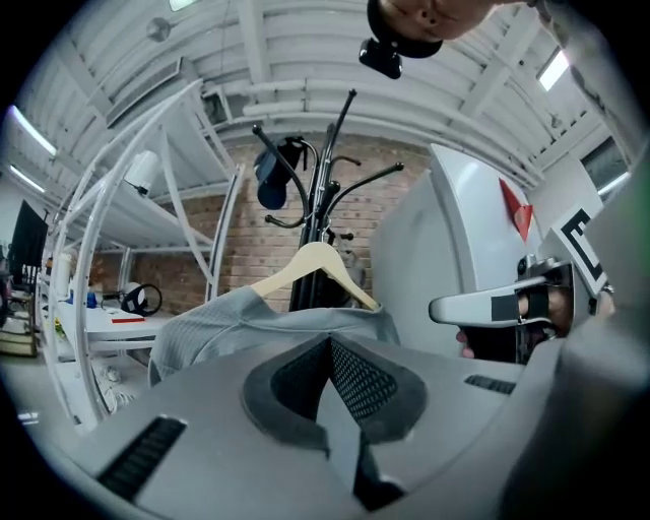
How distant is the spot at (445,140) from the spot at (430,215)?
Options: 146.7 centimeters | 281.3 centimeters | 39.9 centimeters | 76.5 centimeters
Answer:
146.7 centimeters
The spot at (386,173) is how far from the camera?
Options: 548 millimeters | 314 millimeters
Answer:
314 millimeters
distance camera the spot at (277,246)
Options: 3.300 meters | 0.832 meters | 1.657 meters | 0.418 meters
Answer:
0.832 meters
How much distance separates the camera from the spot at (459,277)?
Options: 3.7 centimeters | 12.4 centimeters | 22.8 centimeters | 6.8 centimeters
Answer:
22.8 centimeters
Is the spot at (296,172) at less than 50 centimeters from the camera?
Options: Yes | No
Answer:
No
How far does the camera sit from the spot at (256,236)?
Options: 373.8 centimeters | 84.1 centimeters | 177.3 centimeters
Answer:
84.1 centimeters
